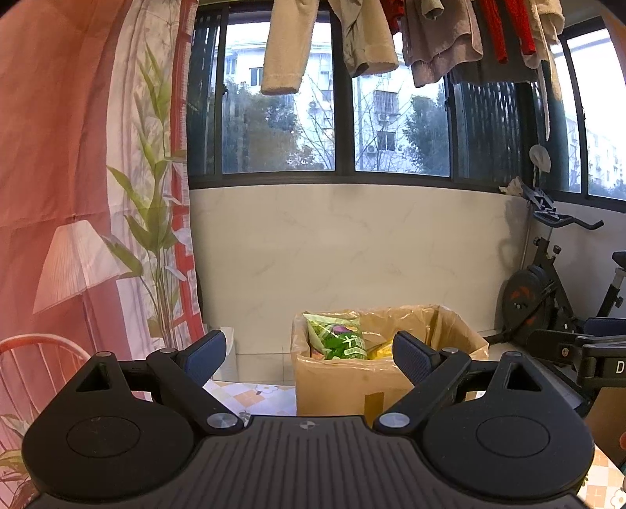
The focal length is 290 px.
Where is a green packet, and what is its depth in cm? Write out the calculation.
Location: (337, 338)
Endpoints: (308, 336), (362, 336)
Size in pixels = 362 - 308 = 54 px
Physical size ≈ 9.3 cm
Distance from the camera = focal length * physical size / size in pixels = 290 * 9.3 / 54 = 49.9 cm
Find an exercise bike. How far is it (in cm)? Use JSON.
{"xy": [535, 301], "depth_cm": 131.6}
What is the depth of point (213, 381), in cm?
67.4
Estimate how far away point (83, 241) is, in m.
0.393
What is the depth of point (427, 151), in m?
1.634
